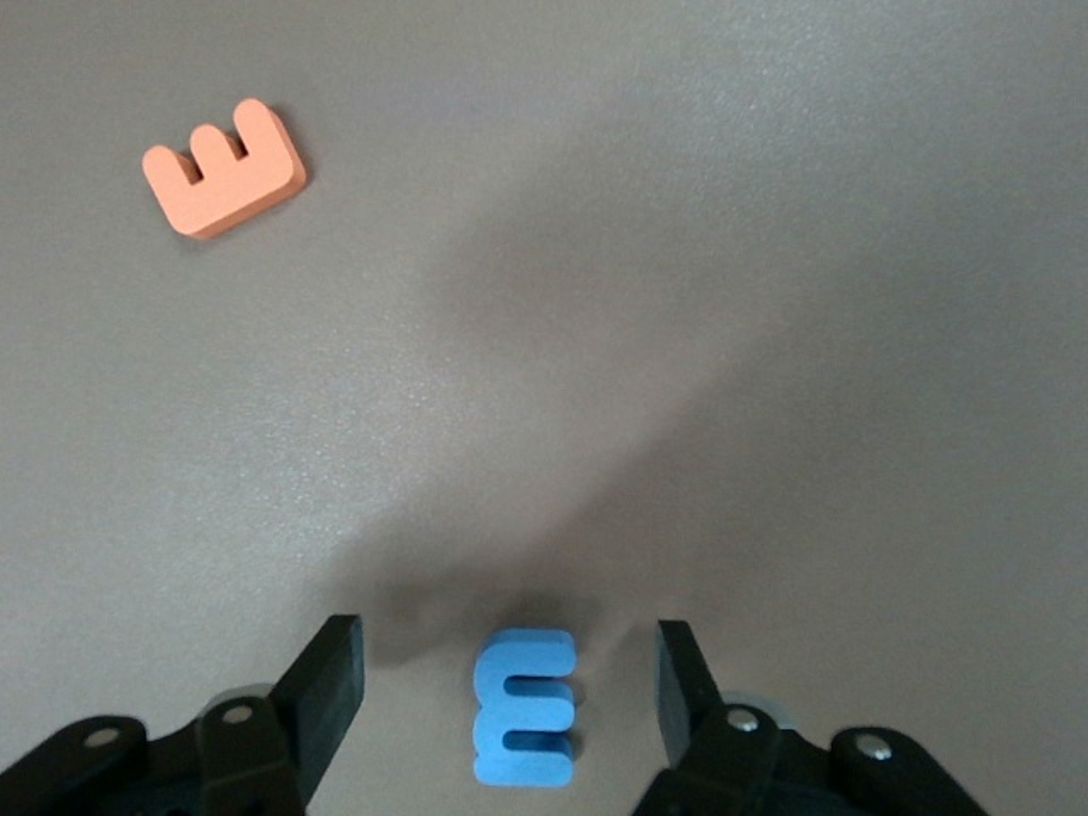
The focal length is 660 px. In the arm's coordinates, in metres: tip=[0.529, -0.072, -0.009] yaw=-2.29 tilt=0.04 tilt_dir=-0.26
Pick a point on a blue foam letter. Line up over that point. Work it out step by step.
Blue foam letter: at (527, 709)
Spot straight below the gripper: (507, 664)
Offset right in the image ≈ 0.006 m
Offset up in the image ≈ -0.007 m
Image right, in the arm's axes = (cos(yaw), sin(yaw)) = (cos(-2.29), sin(-2.29)) = (-0.659, -0.752)
Image up, in the arm's axes = (-sin(yaw), cos(yaw)) = (0.752, -0.659)
Move = offset right × image right + offset up × image up = 0.006 × (-0.659, -0.752) + (-0.007) × (0.752, -0.659) = (-0.009, 0.000) m
New position = tip + move = (0.529, -0.072) + (-0.009, 0.000) = (0.520, -0.072) m
Length of the move = √((-0.009)² + 0.000²) = 0.009 m
Already lined up (within 0.02 m)? 0.009 < 0.02, so yes
